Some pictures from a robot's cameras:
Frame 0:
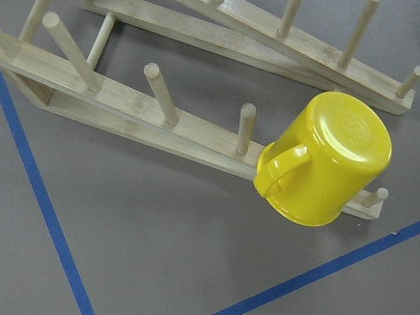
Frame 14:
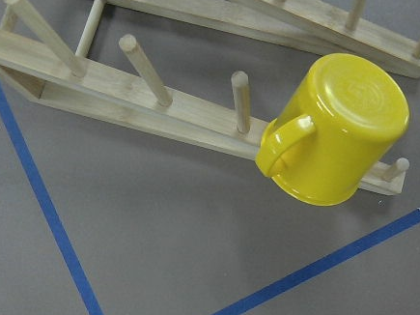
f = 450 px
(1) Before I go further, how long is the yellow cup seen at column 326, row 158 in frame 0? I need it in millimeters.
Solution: roughly 95 millimeters
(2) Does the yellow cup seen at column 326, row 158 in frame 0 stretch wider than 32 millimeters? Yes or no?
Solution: yes
